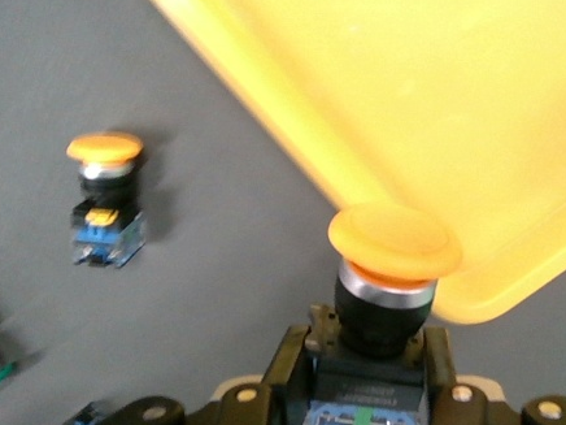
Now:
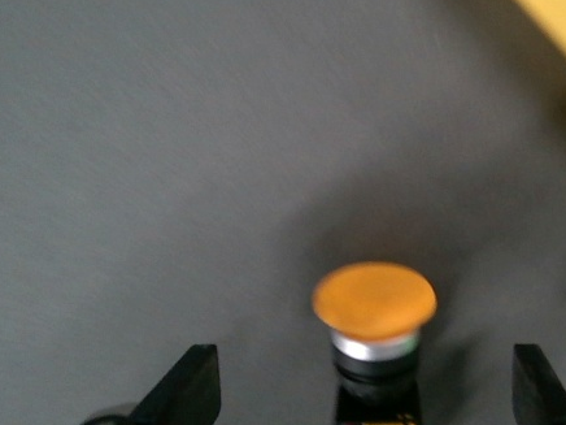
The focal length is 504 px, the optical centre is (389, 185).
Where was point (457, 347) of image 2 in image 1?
[165, 191]
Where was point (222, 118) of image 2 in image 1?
[32, 39]
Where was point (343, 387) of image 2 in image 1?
[87, 198]
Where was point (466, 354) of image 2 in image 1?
[170, 196]
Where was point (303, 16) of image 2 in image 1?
out of view
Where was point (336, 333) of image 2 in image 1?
[79, 164]
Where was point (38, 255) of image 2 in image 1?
out of view
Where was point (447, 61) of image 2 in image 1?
[156, 27]
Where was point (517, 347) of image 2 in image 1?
on the gripper
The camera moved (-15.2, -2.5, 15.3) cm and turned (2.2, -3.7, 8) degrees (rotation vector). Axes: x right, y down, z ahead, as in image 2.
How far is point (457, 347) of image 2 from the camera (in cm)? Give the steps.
In image 1: (165, 191)
Lens distortion: small
With the camera's turn undone = (165, 191) rotated by (-2.2, 3.7, -8) degrees = (207, 238)
Disparity in x = 207 - 457 = -250 px
Pixels from centre = 207 - 389 = -182 px
Depth = (focal length · move right - pixels from centre · move ahead) / disparity = (504 · (-15.2) - (-182) · 15.3) / (-250) = (-7660.8 - (-2784.6)) / (-250) = -4876.2 / (-250) = 19.5 cm
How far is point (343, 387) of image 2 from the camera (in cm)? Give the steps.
In image 1: (87, 198)
Lens distortion: small
With the camera's turn undone = (87, 198) rotated by (-2.2, 3.7, -8) degrees = (135, 255)
Disparity in x = 135 - 343 = -208 px
Pixels from centre = 135 - 389 = -254 px
Depth = (focal length · move right - pixels from centre · move ahead) / disparity = (504 · (-15.2) - (-254) · 15.3) / (-208) = (-7660.8 - (-3886.2)) / (-208) = -3774.6 / (-208) = 18.1 cm
